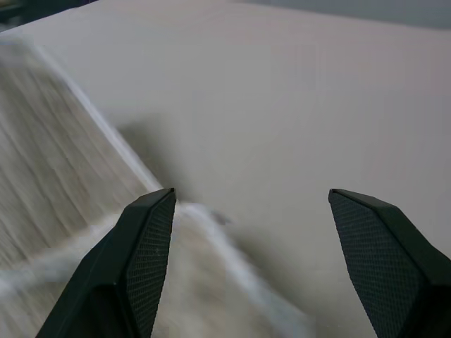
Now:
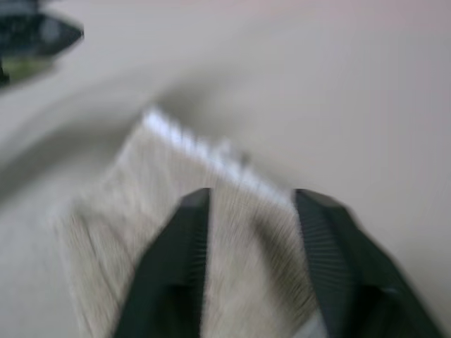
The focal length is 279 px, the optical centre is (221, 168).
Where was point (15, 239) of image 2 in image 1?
out of view
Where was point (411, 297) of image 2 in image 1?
on the gripper
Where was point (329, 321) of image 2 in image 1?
on the gripper
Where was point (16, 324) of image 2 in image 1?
out of view
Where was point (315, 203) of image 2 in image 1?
on the gripper
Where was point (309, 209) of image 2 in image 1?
on the gripper
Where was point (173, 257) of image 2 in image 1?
on the gripper
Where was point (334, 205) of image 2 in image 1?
on the gripper
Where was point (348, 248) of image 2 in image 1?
on the gripper
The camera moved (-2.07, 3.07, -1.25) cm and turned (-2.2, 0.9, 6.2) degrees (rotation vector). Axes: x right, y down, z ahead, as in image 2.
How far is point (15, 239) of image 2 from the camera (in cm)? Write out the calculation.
Same point in image 1: out of view, so can't triangulate
Estimated depth ≈ 17.9 cm
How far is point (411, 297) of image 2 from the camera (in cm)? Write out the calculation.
Same point in image 1: it moves with the camera, so can't triangulate
Estimated depth ≈ 6.0 cm
